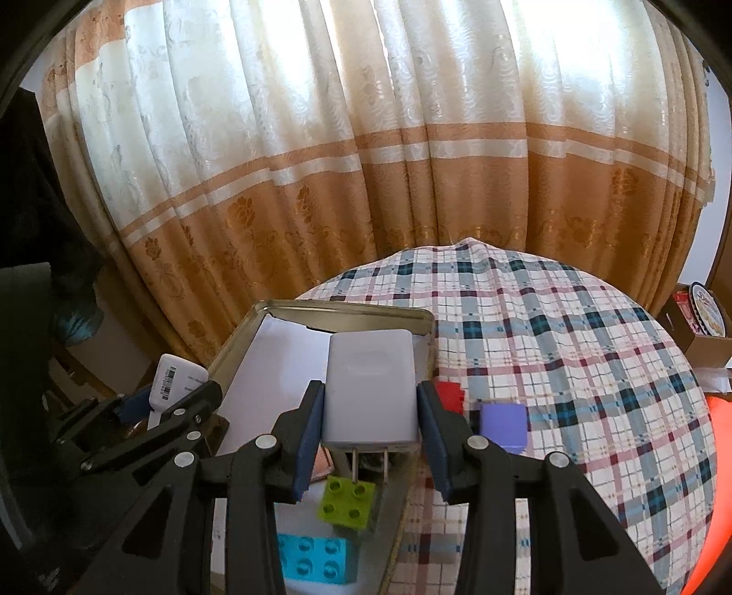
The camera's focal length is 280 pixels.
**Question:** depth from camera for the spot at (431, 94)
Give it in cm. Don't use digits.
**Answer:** thirty-six centimetres

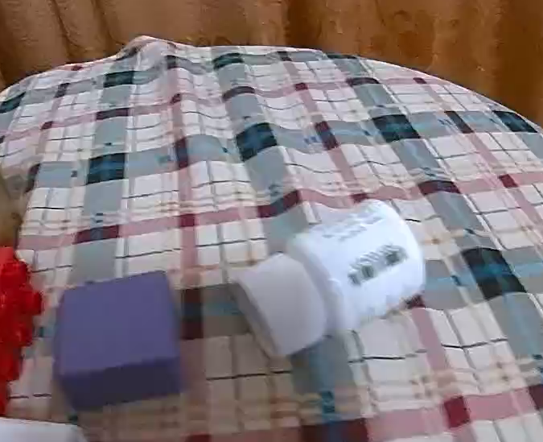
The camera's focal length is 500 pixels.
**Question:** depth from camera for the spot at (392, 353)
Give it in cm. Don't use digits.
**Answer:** sixteen centimetres

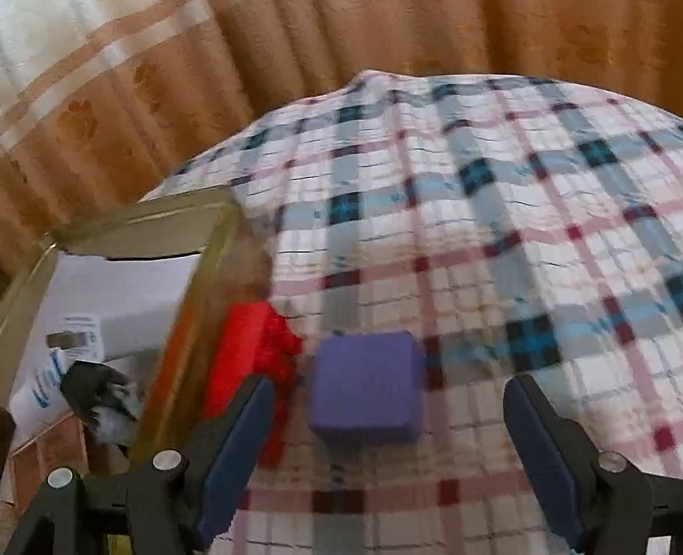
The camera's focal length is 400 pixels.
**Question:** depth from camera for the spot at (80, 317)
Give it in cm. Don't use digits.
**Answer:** fifteen centimetres

